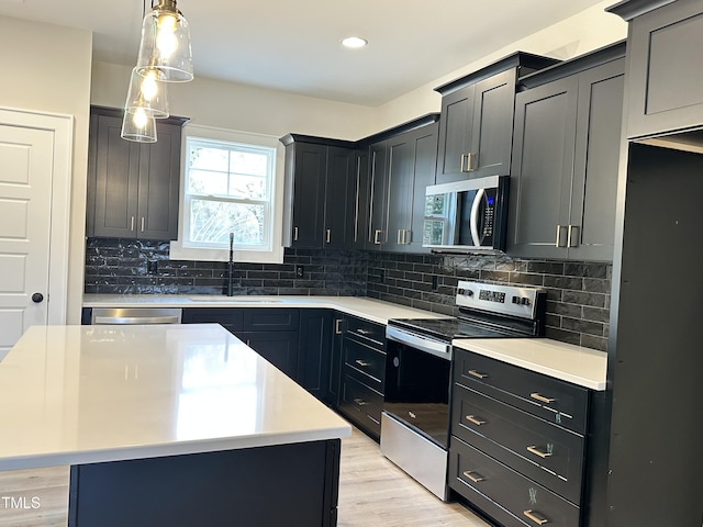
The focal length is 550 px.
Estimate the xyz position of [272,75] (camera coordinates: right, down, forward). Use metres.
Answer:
(-0.63, -1.52, 4.41)

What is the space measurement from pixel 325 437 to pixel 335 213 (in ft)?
11.6

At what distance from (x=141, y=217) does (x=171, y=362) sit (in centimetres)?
245

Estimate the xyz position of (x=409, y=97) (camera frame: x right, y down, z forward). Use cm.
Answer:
(50, -144, 471)

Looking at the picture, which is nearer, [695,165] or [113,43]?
[695,165]

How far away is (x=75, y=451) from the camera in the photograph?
3.80 ft

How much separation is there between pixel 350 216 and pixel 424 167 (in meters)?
1.15

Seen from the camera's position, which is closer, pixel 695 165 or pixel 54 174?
pixel 695 165

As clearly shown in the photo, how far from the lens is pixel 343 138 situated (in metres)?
5.19

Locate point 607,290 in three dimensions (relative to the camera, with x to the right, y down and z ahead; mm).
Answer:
(1279, 134, 2721)

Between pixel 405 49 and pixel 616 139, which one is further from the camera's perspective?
pixel 405 49

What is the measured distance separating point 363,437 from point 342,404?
1.45 ft

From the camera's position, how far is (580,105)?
256cm

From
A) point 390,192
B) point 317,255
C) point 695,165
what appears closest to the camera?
point 695,165

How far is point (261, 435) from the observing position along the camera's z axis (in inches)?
51.9

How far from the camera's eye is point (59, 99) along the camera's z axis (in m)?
3.63

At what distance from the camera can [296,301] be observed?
454 cm

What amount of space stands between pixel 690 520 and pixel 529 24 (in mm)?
2650

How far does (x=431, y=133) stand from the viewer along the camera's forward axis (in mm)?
3801

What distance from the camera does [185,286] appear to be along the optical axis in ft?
15.2

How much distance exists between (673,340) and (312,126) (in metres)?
3.71

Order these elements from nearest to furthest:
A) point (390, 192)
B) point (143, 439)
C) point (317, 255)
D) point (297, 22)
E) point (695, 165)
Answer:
1. point (143, 439)
2. point (695, 165)
3. point (297, 22)
4. point (390, 192)
5. point (317, 255)

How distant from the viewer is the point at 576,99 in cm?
258
